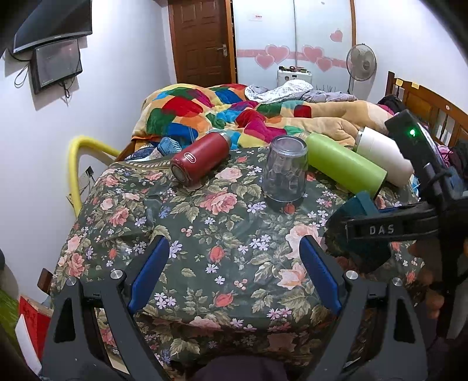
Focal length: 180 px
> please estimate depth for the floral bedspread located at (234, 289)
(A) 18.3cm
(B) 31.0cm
A
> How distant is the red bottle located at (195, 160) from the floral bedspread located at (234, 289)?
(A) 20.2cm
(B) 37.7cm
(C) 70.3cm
A
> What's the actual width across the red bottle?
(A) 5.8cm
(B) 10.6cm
A
